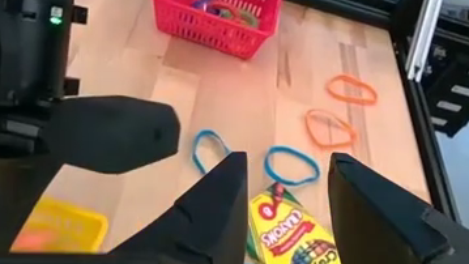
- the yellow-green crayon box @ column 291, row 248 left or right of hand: Right.
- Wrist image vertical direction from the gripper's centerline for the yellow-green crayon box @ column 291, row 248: Down.
